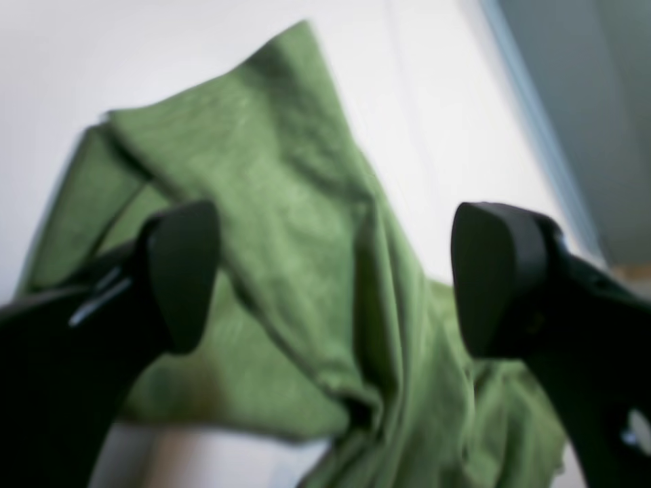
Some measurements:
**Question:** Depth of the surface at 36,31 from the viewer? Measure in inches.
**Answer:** 6.4 inches

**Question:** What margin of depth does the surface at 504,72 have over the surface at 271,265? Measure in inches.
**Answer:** 12.1 inches

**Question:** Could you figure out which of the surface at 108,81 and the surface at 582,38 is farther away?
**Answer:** The surface at 582,38

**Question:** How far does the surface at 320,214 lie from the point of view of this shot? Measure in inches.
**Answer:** 9.5 inches

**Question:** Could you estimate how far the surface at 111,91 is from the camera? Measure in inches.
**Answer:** 7.0 inches

